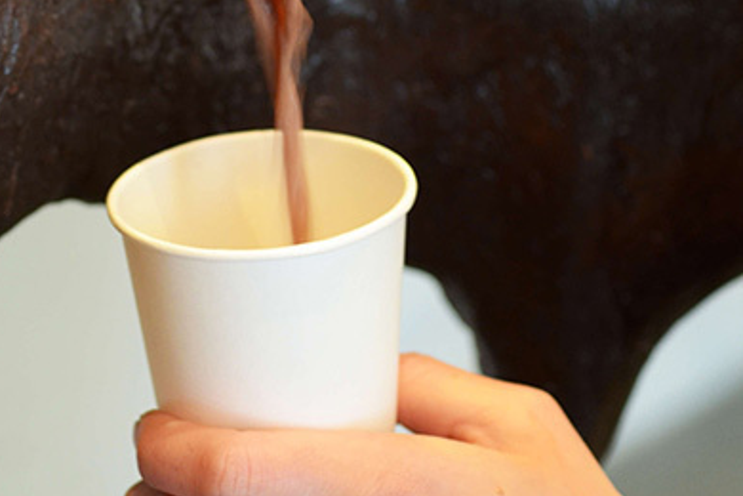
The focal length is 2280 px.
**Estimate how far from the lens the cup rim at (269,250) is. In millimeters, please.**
510 millimeters.

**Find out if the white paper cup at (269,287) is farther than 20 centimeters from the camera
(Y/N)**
Y.

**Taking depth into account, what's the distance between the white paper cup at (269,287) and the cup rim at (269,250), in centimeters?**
1.2 centimeters.

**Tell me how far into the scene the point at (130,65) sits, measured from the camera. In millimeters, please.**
706 millimeters.

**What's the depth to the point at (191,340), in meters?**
0.531 meters.

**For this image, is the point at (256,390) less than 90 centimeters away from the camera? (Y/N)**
Y.

